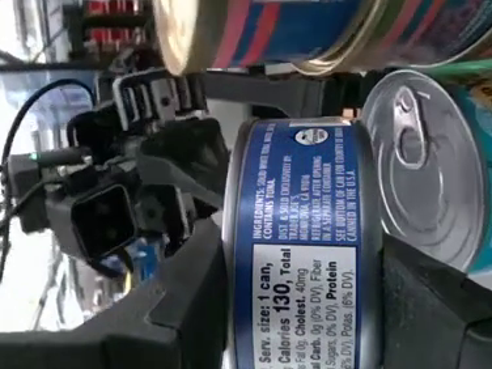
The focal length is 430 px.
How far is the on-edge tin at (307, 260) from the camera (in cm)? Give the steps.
Actual size ≈ 3.2 cm
Opposite edges: (230, 262), (380, 259)
Size in pixels = √((380 - 230)² + (262 - 259)²) = 150 px
Distance = focal length · actual size / size in pixels = 430 · 3.2 / 150 = 9.2 cm
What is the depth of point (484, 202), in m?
0.13
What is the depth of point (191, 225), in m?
0.31
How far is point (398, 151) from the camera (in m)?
0.17
